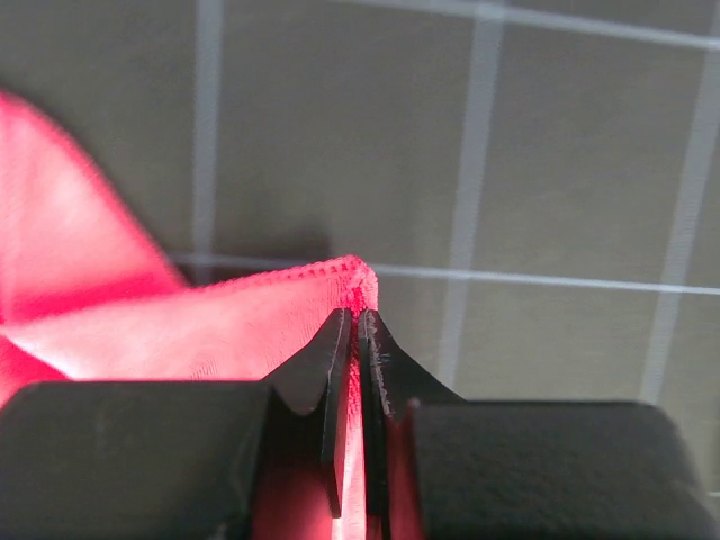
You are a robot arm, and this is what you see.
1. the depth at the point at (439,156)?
about 18.4 cm
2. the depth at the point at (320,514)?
about 7.8 cm
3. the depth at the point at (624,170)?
about 19.4 cm
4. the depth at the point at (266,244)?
about 18.3 cm
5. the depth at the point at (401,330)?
about 19.5 cm
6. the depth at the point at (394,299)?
about 19.3 cm
